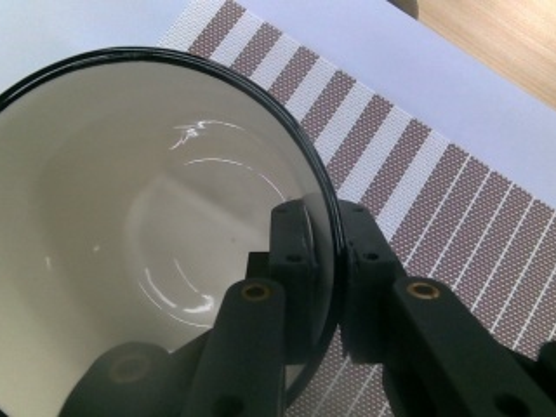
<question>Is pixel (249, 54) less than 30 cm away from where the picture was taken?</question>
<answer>Yes.</answer>
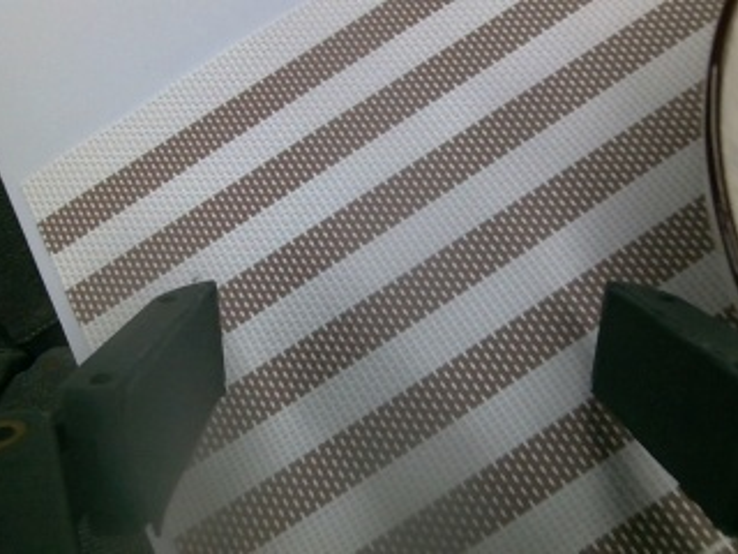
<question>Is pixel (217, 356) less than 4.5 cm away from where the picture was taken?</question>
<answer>No.</answer>
